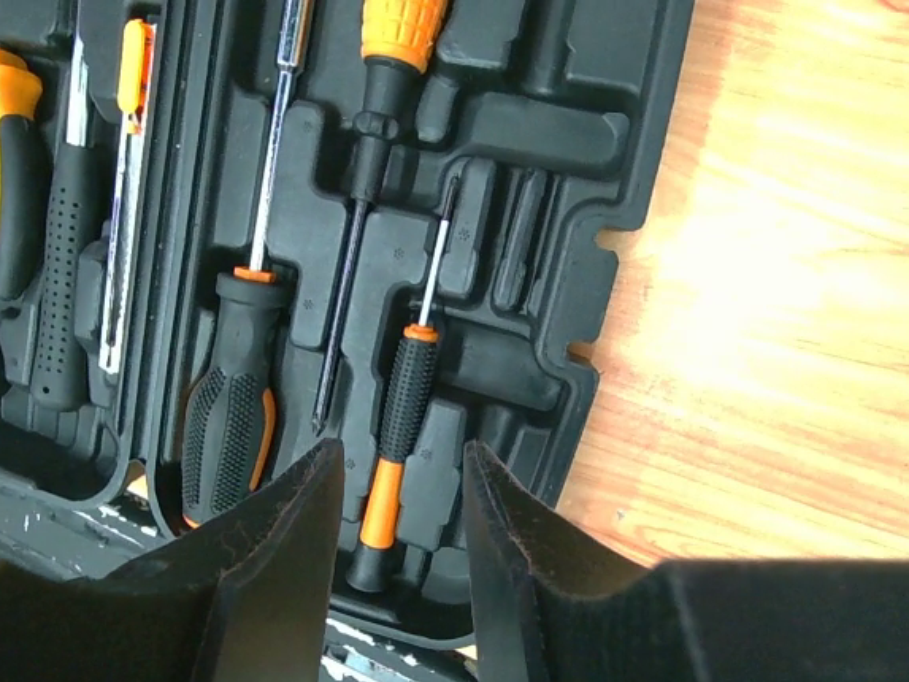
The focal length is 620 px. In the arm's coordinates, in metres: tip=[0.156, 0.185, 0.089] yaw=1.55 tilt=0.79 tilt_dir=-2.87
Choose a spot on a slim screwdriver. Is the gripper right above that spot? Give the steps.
Slim screwdriver: at (410, 389)
Going straight down, the gripper lands at: (453, 418)
Gap right in the image ~ -0.014 m
Gap up in the image ~ 0.010 m
Image right, in the arm's axes = (cos(yaw), sin(yaw)) = (cos(1.55), sin(1.55)) = (0.021, 1.000)
Image up, in the arm's axes = (-sin(yaw), cos(yaw)) = (-1.000, 0.021)
Move = gap right * image right + gap up * image up = -0.014 * (0.021, 1.000) + 0.010 * (-1.000, 0.021) = (-0.010, -0.014) m
New position = tip + move = (0.156, 0.185) + (-0.010, -0.014) = (0.146, 0.171) m
Length of the move = sqrt((-0.010)**2 + (-0.014)**2) = 0.017 m
Lined up (within 0.02 m)? 0.017 < 0.02, so yes
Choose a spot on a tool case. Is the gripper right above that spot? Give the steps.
Tool case: at (548, 99)
Going straight down, the gripper lands at: (453, 418)
Gap right in the image ~ 0.027 m
Gap up in the image ~ 0.099 m
Image right, in the arm's axes = (cos(yaw), sin(yaw)) = (cos(1.55), sin(1.55)) = (0.021, 1.000)
Image up, in the arm's axes = (-sin(yaw), cos(yaw)) = (-1.000, 0.021)
Move = gap right * image right + gap up * image up = 0.027 * (0.021, 1.000) + 0.099 * (-1.000, 0.021) = (-0.098, 0.029) m
New position = tip + move = (0.156, 0.185) + (-0.098, 0.029) = (0.058, 0.214) m
Length of the move = sqrt((-0.098)**2 + 0.029**2) = 0.102 m
Lined up (within 0.02 m)? 0.102 >= 0.02, so no
